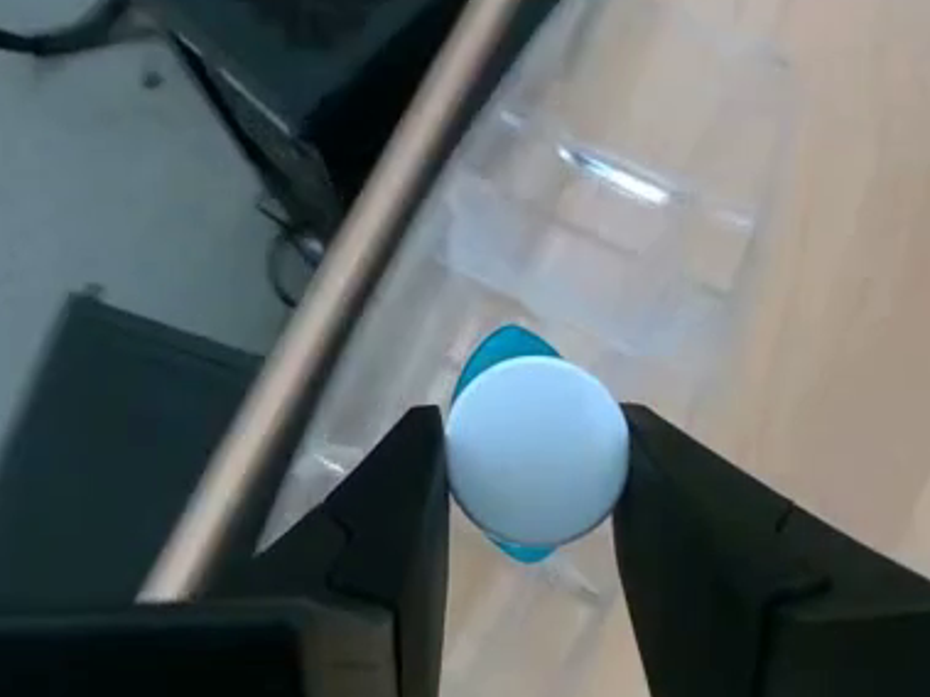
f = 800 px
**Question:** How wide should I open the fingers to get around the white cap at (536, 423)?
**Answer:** 2.1 cm

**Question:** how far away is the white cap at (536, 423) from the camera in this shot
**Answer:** 9.2 cm

